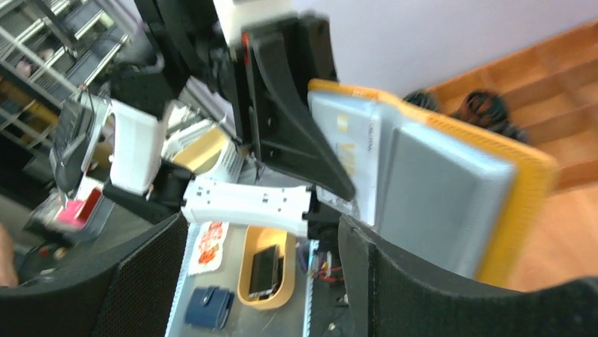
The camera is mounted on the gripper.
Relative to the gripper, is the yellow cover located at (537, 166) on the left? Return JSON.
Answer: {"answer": false}
